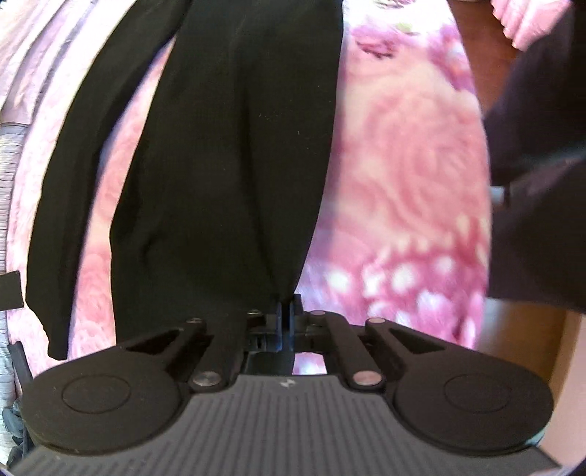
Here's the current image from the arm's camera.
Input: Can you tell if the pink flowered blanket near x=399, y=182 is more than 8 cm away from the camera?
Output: Yes
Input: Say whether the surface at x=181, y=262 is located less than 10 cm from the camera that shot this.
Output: No
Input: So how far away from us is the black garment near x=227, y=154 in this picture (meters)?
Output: 0.18
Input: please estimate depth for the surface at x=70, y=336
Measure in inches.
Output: 10
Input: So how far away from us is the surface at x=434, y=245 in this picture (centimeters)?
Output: 17
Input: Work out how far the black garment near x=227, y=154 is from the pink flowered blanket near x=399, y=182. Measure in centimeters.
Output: 12
